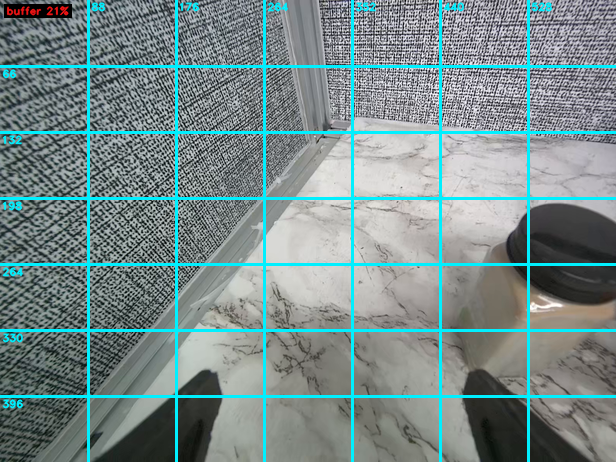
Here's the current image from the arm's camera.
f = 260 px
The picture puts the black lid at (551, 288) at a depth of 9.2 cm.
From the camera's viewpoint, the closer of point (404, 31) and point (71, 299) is point (71, 299).
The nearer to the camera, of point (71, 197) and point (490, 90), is point (71, 197).
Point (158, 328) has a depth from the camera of 28.3 cm.
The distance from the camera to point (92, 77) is 21.3 cm.
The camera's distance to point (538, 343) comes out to 11.2 cm.
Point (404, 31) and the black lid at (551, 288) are 38.2 cm apart.
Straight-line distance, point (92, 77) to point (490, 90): 43.5 cm.
